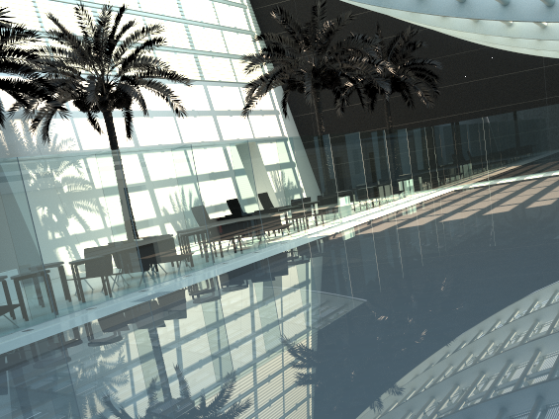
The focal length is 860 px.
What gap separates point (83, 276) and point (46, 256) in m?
0.96

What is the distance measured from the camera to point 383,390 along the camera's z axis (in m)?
6.62

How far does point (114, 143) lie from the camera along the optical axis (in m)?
24.8

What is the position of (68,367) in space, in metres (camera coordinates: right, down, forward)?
(-2.47, 1.81, 10.03)

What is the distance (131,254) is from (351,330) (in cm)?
843

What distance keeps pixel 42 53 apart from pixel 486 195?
14.7 metres

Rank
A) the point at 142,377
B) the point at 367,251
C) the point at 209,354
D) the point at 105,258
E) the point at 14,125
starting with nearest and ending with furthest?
the point at 142,377
the point at 209,354
the point at 105,258
the point at 367,251
the point at 14,125

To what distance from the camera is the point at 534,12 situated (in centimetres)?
2013

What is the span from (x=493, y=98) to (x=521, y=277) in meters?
29.1

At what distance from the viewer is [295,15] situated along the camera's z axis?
139 ft

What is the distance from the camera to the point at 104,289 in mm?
16008

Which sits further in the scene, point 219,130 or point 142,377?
point 219,130

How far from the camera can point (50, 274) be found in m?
14.8

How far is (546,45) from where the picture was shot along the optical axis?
31712mm

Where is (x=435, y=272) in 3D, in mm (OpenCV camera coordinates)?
(2323, 915, 12941)

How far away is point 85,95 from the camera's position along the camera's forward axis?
2415cm

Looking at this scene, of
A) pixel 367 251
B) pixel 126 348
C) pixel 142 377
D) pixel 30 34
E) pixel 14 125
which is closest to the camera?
pixel 142 377

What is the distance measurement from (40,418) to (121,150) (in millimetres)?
10116

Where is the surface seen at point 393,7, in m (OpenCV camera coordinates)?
(2.62, -4.48, 21.38)

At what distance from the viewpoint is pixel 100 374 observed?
9.28 m

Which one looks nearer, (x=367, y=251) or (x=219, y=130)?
(x=367, y=251)

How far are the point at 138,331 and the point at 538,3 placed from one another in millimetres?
12602

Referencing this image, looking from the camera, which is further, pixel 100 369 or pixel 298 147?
pixel 298 147
